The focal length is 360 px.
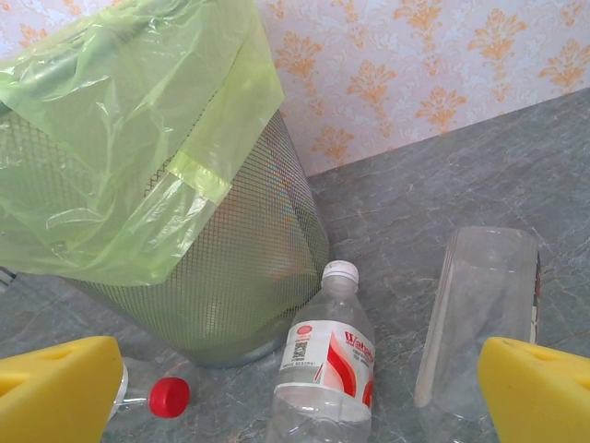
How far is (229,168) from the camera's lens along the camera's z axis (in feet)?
0.66

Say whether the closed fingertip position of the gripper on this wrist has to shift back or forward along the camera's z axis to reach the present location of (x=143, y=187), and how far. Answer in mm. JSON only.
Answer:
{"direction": "forward", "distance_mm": 93}

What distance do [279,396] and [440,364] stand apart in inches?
4.17

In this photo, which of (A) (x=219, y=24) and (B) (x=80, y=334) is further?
(B) (x=80, y=334)

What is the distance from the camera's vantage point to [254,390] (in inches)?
12.53

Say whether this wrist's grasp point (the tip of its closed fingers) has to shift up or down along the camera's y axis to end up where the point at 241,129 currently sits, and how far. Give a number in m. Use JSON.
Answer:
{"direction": "up", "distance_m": 0.086}

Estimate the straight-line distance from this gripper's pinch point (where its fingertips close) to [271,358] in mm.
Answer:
261

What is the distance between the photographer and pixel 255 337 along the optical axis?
0.32 meters

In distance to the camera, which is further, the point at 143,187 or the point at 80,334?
the point at 80,334

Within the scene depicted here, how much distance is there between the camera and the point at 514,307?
22.0 cm

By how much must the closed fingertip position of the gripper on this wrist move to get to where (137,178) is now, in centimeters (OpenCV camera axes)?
(-8.2, -5.5, 9.0)

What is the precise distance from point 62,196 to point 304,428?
19.0 cm

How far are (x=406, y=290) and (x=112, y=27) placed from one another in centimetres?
29.1

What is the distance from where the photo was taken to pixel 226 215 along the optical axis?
247 millimetres

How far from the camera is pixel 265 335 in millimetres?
327

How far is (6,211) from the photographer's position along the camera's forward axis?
188 mm

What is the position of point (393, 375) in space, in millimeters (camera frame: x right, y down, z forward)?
(74, 122, 280)

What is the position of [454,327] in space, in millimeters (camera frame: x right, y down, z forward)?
(98, 68, 225)

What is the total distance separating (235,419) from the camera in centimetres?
30.6

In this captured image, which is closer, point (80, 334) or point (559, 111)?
point (559, 111)

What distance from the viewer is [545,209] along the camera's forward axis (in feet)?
1.08

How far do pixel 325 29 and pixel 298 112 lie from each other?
10.5 cm

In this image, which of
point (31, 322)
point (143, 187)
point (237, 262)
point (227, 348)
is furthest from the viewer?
point (31, 322)

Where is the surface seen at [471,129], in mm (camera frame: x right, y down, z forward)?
(218, -112, 452)

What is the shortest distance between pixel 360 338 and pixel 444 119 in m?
0.32

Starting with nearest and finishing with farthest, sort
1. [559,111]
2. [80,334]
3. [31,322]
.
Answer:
[559,111] < [80,334] < [31,322]

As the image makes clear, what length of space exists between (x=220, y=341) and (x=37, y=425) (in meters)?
0.26
